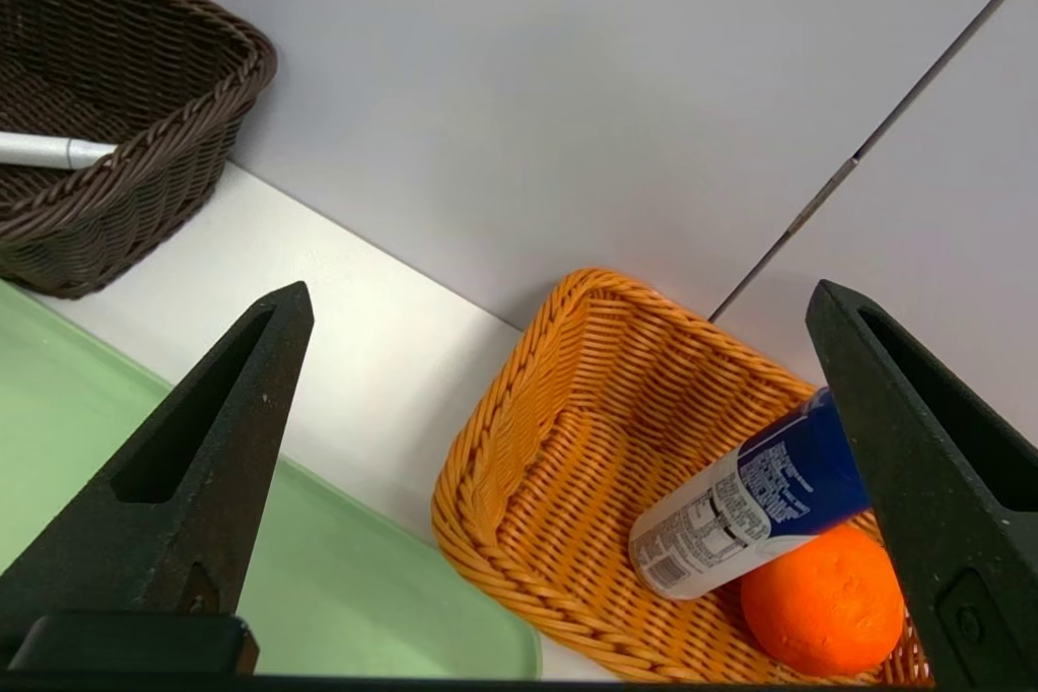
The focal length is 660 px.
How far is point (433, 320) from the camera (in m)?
0.434
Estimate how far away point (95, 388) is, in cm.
33.2
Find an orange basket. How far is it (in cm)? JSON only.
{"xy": [628, 394], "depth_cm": 40.1}
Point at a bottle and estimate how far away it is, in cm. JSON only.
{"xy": [781, 490], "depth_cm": 26.2}
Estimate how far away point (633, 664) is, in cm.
24.6
